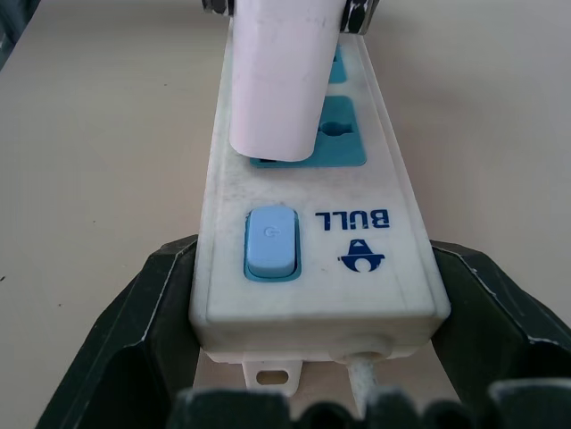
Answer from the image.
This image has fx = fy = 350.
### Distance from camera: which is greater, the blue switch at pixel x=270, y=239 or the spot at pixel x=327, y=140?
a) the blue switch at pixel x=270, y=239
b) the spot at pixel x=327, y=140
b)

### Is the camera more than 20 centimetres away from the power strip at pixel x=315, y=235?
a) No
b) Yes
a)

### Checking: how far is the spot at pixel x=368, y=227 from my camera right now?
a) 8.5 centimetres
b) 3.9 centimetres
a)

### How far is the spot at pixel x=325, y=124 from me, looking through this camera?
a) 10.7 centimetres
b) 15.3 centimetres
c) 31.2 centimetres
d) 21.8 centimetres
a)

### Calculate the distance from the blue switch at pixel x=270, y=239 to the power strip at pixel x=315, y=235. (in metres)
0.011 metres

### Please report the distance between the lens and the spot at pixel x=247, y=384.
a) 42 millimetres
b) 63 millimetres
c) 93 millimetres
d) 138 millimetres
c)

